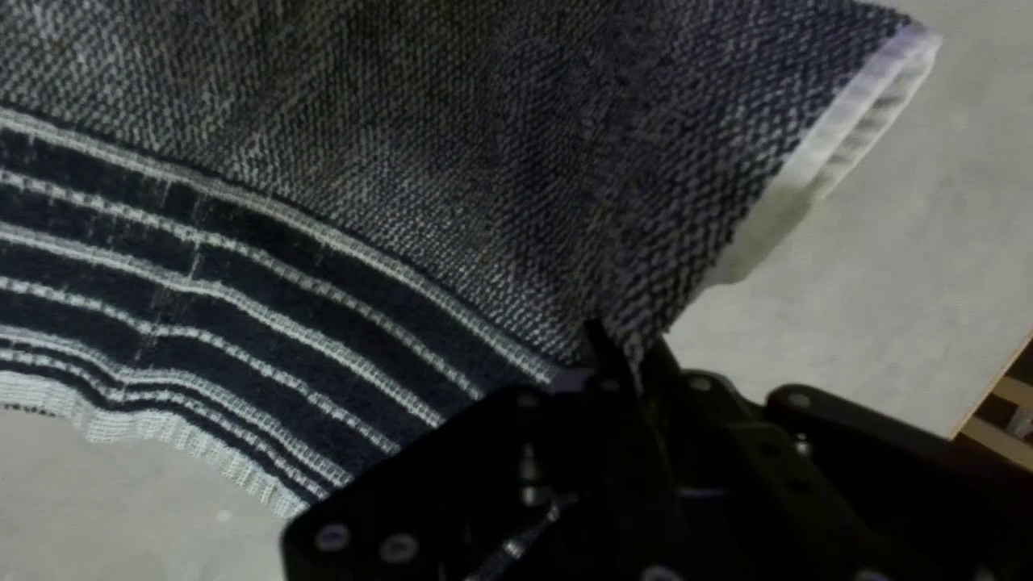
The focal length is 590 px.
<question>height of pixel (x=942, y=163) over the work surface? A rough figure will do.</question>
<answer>~0 cm.</answer>
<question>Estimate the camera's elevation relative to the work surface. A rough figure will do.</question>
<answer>~26 cm.</answer>
